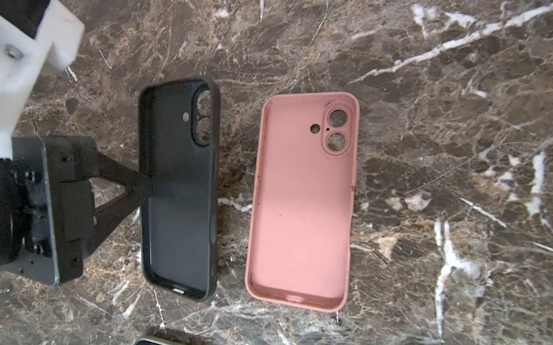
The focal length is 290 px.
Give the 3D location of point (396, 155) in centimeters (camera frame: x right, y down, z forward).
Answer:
(8.6, -1.0, 22.1)

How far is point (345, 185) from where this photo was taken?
0.219 m

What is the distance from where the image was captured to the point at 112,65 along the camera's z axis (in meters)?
0.289

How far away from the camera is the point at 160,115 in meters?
0.221

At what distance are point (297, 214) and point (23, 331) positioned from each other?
280 mm

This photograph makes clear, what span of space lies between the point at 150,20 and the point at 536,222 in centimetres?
34.9

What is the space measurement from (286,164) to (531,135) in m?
0.162

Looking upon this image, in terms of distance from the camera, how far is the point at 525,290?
18.9cm

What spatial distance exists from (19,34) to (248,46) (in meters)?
0.166

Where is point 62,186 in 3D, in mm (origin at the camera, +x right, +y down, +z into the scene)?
(-99, 6, 126)

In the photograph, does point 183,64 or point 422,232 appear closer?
point 422,232

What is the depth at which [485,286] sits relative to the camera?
0.632ft

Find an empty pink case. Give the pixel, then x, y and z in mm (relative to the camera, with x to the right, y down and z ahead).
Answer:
[304, 204], at (21, 24, 221)

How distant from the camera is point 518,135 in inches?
8.29

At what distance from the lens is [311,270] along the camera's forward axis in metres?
0.210

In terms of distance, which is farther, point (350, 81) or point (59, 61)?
point (350, 81)

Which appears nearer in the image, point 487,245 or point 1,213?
point 1,213

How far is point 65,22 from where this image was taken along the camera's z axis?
0.159 meters

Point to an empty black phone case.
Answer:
(179, 195)
